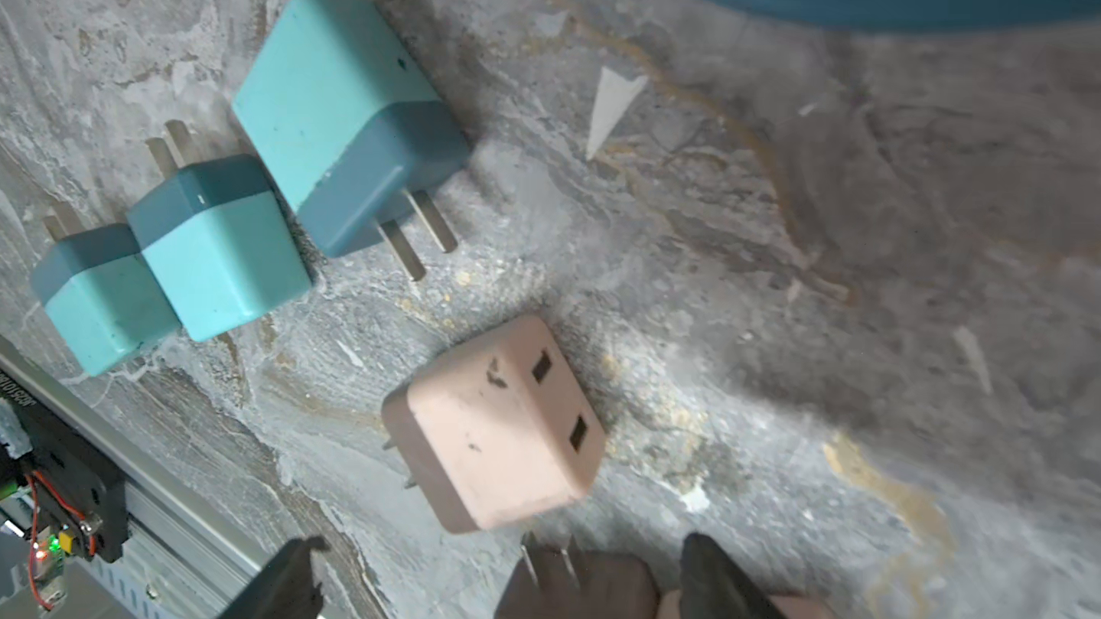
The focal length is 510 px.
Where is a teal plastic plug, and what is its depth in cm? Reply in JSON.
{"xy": [345, 118], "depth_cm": 11.2}
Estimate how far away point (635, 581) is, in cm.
13.8
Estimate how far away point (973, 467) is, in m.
0.104
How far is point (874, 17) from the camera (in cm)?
8.6
